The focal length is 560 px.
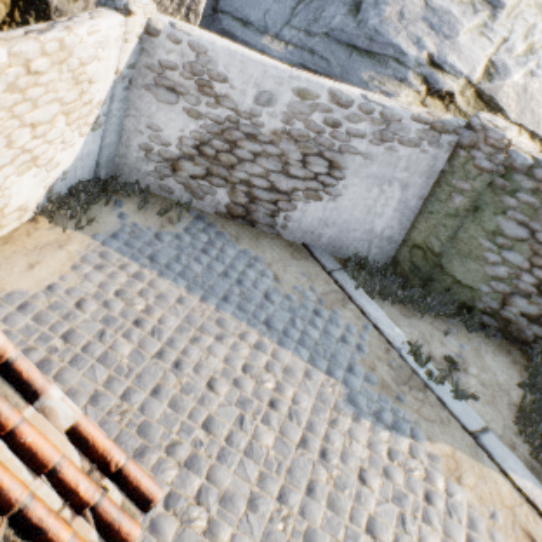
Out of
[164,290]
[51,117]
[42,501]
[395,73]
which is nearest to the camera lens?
[42,501]

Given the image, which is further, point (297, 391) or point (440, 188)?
point (440, 188)

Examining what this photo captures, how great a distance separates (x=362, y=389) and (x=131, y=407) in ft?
10.3

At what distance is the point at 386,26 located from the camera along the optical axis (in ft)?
32.0

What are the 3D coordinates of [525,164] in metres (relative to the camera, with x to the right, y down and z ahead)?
(3.79, -1.66, 8.47)

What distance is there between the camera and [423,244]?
31.7ft

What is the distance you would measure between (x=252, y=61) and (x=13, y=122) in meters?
3.68

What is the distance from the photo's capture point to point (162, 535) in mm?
5740

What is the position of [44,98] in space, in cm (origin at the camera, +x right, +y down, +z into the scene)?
(-302, -229, 689)

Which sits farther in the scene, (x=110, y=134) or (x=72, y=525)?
(x=110, y=134)

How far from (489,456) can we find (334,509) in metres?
2.51

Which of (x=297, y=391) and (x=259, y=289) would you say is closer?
(x=297, y=391)

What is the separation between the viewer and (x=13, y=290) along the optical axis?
7.13 m

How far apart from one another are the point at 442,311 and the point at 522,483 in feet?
9.37

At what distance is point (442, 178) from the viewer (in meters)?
9.02

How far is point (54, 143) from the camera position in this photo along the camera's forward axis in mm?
7711

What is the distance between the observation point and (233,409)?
706cm

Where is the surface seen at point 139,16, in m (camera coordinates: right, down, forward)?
(-2.00, -3.86, 7.75)

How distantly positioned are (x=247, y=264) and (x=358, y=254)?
2196 millimetres

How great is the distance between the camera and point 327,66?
9394 millimetres

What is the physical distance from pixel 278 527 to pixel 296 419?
4.34 feet

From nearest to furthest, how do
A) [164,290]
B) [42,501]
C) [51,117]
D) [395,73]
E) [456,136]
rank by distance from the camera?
[42,501] < [51,117] < [164,290] < [456,136] < [395,73]

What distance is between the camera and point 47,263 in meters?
7.68
